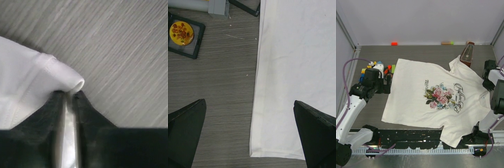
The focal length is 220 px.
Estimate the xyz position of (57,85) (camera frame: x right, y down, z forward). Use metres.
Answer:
(-0.017, 0.001, 0.148)

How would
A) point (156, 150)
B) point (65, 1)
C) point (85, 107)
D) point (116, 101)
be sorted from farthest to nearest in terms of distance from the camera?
1. point (116, 101)
2. point (65, 1)
3. point (85, 107)
4. point (156, 150)

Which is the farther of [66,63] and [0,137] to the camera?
[66,63]

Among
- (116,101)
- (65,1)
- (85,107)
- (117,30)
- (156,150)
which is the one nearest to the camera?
(156,150)

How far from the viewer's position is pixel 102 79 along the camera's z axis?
0.18 meters

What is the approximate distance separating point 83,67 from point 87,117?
0.08m

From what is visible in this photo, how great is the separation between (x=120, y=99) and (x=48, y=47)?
80mm

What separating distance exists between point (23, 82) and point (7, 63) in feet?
0.05

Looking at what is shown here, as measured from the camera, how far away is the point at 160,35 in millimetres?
186

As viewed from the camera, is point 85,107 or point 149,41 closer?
point 85,107

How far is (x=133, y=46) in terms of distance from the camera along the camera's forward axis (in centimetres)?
18.2

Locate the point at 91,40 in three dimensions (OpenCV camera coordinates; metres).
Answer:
(0.006, -0.033, 0.168)

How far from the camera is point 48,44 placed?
6.25 inches

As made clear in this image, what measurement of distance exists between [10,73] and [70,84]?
0.04 m

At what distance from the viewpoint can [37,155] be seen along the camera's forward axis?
0.06 meters

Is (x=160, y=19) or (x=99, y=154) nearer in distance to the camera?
(x=99, y=154)

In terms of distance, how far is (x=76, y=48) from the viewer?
0.547 feet

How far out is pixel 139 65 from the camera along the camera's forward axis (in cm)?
19.0

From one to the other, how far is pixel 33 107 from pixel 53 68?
0.095 ft

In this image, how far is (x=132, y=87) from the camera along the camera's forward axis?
19.7cm

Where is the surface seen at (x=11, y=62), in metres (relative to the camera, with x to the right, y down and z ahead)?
(-0.047, -0.014, 0.141)

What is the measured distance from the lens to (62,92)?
14.3 centimetres

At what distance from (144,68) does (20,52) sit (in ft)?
0.35
